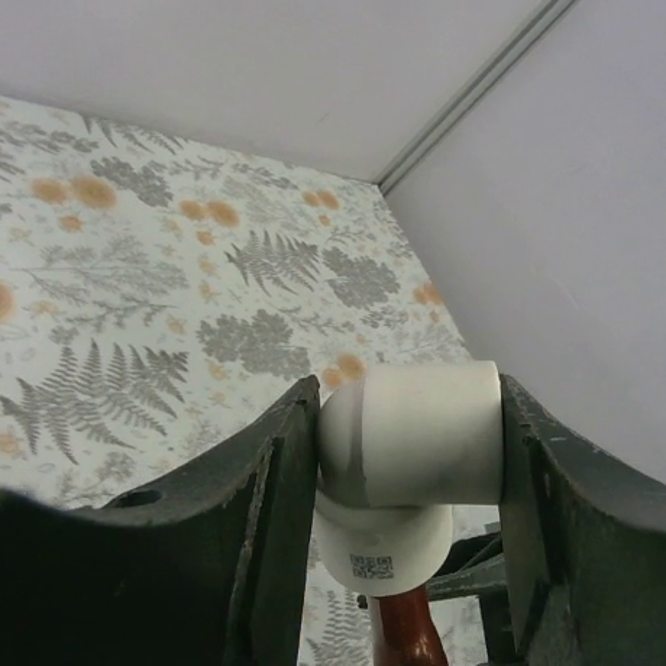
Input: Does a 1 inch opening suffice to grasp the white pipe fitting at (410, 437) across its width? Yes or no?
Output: no
